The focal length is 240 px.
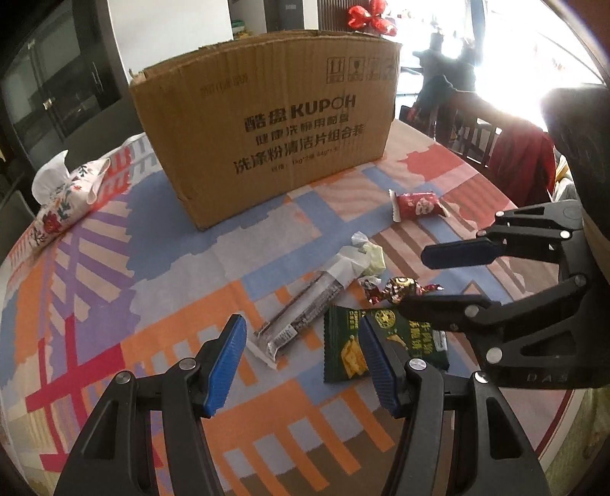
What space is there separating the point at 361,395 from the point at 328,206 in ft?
0.537

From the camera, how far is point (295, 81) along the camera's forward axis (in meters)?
0.135

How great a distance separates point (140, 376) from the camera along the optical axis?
0.445 ft

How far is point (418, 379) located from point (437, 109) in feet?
1.942

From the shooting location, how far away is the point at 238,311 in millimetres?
166

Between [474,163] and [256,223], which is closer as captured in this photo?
[256,223]

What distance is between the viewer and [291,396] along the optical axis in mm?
132

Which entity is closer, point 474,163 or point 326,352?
point 326,352

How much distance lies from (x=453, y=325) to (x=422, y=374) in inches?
1.77

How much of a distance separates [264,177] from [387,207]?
0.120 m

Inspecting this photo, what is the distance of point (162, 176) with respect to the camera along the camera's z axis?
27.4cm

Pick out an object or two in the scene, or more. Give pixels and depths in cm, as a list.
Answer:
- cardboard box [266,129]: 15.9 cm
- patterned tablecloth [114,305]: 17.0 cm

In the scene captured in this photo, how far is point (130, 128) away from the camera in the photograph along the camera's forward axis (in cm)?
41.4

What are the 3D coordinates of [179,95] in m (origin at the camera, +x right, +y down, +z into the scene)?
(-0.076, -0.102, 0.104)

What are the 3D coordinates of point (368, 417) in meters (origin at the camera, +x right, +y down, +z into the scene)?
(0.042, 0.101, 0.121)

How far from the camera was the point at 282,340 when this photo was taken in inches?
5.43

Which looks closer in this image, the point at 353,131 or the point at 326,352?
the point at 326,352

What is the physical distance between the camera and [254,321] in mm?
161
